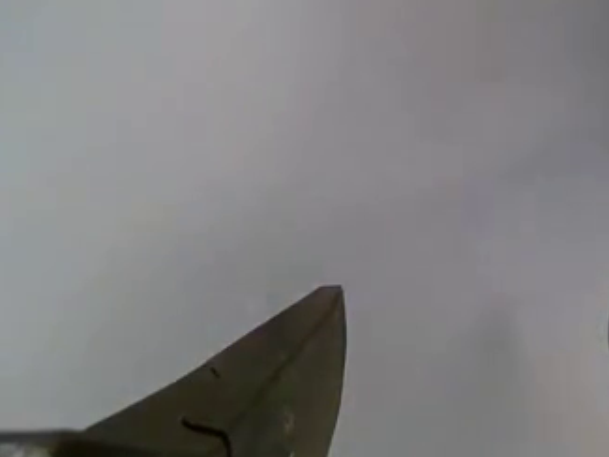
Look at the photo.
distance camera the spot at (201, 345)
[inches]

It's about 5.8 inches away.

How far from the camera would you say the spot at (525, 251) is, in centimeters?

14.6 centimeters.

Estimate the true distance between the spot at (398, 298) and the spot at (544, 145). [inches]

Approximately 2.3 inches.

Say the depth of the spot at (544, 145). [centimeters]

Estimated at 15.5 centimeters.

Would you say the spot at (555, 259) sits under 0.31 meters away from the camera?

yes

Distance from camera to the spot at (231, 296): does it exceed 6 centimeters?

yes

